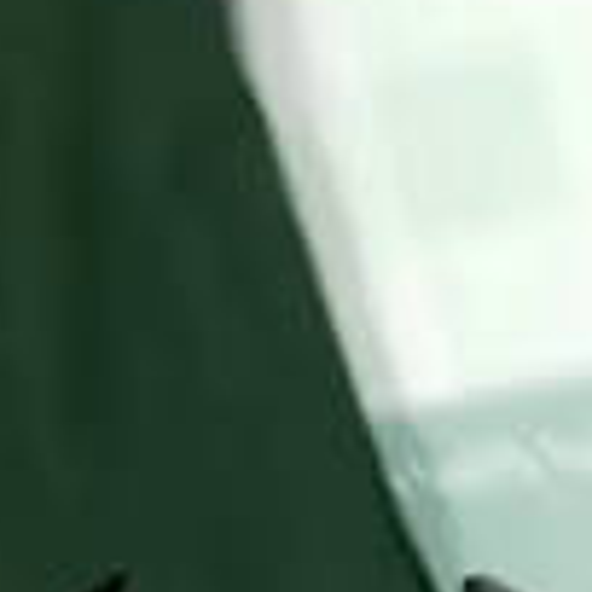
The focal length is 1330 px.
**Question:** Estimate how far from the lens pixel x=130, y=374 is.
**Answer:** 367 mm, roughly.

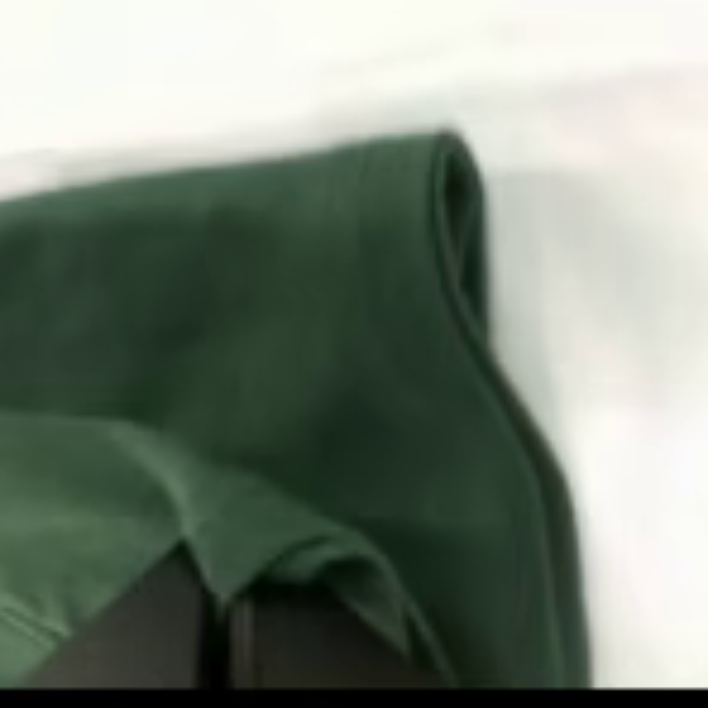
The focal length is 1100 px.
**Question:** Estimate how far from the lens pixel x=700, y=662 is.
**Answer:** 193 mm, roughly.

